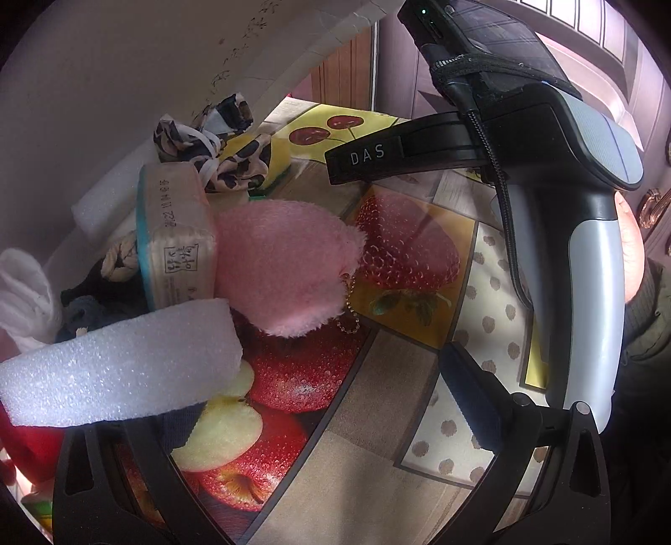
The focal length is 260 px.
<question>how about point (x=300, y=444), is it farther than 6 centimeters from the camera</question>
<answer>yes</answer>
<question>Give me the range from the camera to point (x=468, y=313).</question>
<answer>about 13.0 centimeters</answer>
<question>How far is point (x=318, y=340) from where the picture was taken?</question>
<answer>about 12.7 centimeters</answer>
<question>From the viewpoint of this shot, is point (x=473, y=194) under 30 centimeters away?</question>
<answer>yes</answer>
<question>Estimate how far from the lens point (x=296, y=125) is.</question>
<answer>about 25.5 centimeters</answer>
